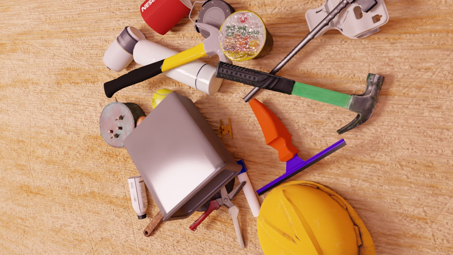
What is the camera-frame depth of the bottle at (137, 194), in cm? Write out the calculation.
Opposite edges: (135, 176), (142, 219)
Real span parallel to the image plane ~ 11.8 cm
Span in pixels = sqrt((142 - 135)**2 + (219 - 176)**2) = 44 px
Focal length ~ 320 px
Depth = focal length * real span / span in pixels = 320 * 11.8 / 44 = 85.8 cm
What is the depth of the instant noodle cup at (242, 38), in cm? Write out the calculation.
Opposite edges: (218, 36), (272, 37)
Real span parallel to the image plane ~ 11.2 cm
Span in pixels = sqrt((272 - 218)**2 + (37 - 36)**2) = 54 px
Depth = focal length * real span / span in pixels = 320 * 11.2 / 54 = 66.4 cm
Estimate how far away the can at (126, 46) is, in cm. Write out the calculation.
Opposite edges: (139, 30), (108, 68)
Real span parallel to the image plane ~ 12.7 cm
Span in pixels = sqrt((139 - 108)**2 + (68 - 30)**2) = 49 px
Depth = focal length * real span / span in pixels = 320 * 12.7 / 49 = 82.9 cm
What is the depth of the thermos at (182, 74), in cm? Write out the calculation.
Opposite edges: (134, 46), (221, 84)
Real span parallel to the image plane ~ 23.0 cm
Span in pixels = sqrt((221 - 134)**2 + (84 - 46)**2) = 95 px
Depth = focal length * real span / span in pixels = 320 * 23.0 / 95 = 77.5 cm
